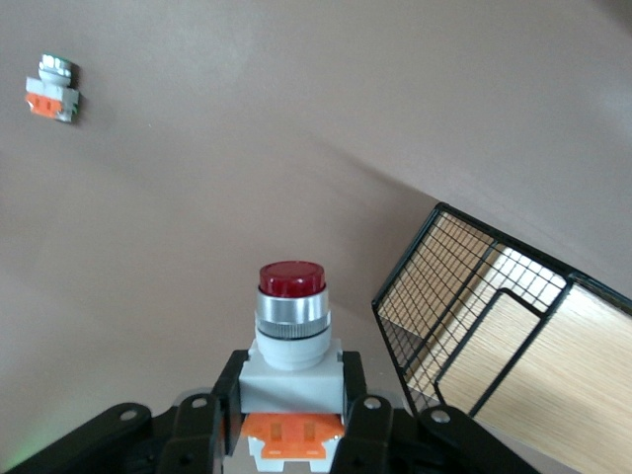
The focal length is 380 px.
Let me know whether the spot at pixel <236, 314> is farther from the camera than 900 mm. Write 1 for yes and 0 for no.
0
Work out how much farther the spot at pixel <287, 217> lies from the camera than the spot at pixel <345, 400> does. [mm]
333
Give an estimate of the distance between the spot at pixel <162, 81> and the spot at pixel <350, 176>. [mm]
235
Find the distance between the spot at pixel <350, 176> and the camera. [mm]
452
